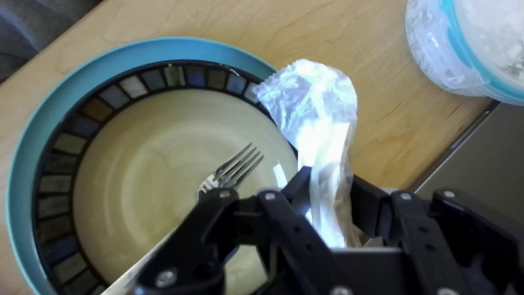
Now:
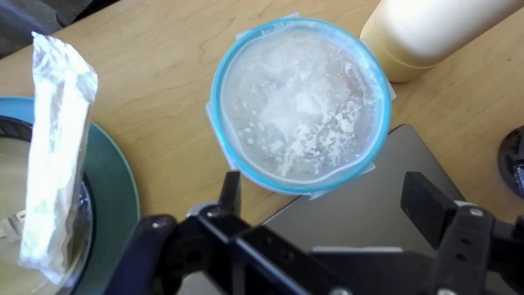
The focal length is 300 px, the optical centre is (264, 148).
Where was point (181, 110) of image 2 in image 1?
[341, 30]
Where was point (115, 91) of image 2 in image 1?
[264, 17]
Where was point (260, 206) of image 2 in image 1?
[441, 127]
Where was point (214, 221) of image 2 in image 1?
on the gripper
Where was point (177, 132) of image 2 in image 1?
[343, 58]
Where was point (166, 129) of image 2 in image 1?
[330, 56]
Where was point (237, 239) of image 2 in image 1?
on the gripper
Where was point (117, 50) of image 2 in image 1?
out of view
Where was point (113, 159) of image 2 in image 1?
hidden
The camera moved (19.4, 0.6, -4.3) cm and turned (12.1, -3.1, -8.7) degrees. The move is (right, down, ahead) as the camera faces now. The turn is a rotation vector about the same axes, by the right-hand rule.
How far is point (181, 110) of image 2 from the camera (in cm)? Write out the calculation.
Match in image 1: (341, 30)
Lens distortion: small
Corrected for the turn = (341, 30) rotated by (-12.1, 3.1, 8.7) degrees = (366, 110)
Shift in x = 366 - 181 = 185 px
Pixels from centre = 366 - 264 = 102 px
Depth = (focal length · move right - pixels from centre · move ahead) / shift = (300 · 19.4 - 102 · (-4.3)) / 185 = (5820 - (-438.6)) / 185 = 6258.6 / 185 = 33.8 cm
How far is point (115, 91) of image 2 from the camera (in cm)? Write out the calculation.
Match in image 1: (264, 17)
Lens distortion: small
Corrected for the turn = (264, 17) rotated by (-12.1, 3.1, 8.7) degrees = (294, 89)
Shift in x = 294 - 115 = 179 px
Pixels from centre = 294 - 264 = 30 px
Depth = (focal length · move right - pixels from centre · move ahead) / shift = (300 · 19.4 - 30 · (-4.3)) / 179 = (5820 - (-129)) / 179 = 5949 / 179 = 33.2 cm
